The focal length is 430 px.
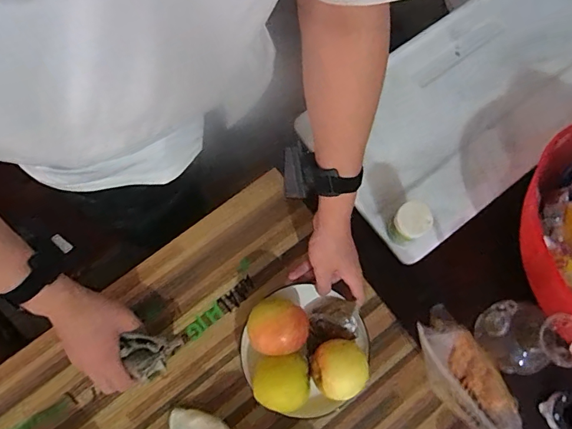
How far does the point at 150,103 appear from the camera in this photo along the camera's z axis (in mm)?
377

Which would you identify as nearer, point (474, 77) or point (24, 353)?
point (24, 353)

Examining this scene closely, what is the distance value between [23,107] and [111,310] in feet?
0.96

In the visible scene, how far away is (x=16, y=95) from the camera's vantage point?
30.2 cm

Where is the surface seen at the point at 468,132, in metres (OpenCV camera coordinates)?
(0.303, -0.135, 0.692)

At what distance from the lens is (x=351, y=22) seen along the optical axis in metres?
0.36

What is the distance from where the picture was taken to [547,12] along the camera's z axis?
2.470 feet

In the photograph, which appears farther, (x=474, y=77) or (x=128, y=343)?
(x=474, y=77)

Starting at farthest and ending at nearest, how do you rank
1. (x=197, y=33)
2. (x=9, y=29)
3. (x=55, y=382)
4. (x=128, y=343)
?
(x=55, y=382), (x=128, y=343), (x=197, y=33), (x=9, y=29)

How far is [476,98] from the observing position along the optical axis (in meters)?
0.70

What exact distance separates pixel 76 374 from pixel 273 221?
0.34 m

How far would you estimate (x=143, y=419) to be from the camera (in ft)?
2.00

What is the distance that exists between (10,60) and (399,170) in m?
0.53

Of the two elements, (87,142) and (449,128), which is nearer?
(87,142)

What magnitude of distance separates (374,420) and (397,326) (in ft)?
0.43

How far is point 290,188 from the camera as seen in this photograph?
21.60 inches

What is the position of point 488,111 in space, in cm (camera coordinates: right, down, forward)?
(34.2, -17.4, 69.9)

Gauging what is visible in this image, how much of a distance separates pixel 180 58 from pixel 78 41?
0.244ft

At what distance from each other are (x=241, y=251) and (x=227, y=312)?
0.09 m

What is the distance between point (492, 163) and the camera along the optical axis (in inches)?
26.56

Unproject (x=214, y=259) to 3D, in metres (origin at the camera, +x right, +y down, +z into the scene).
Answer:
(-0.107, 0.068, 0.661)

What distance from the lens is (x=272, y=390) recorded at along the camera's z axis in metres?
0.55

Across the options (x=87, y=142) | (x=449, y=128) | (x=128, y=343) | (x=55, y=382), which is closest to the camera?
(x=87, y=142)
